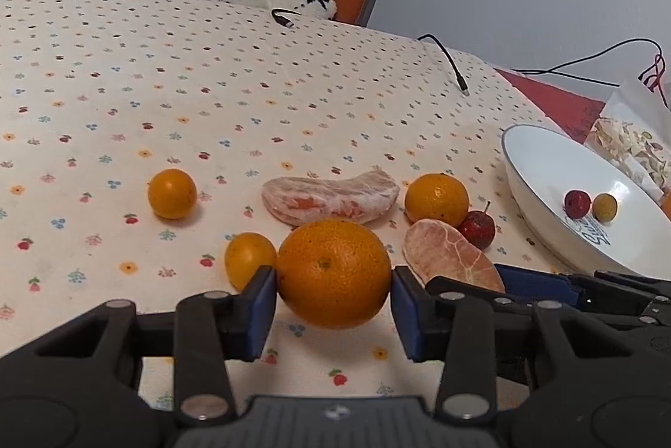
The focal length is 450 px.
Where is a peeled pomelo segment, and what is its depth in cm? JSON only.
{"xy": [435, 250], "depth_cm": 23.3}
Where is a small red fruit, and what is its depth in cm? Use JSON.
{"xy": [574, 201], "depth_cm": 34.1}
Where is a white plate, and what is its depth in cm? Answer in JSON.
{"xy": [641, 241], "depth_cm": 34.4}
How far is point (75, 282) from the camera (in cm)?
16.5
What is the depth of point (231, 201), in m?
0.242
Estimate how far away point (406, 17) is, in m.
1.719
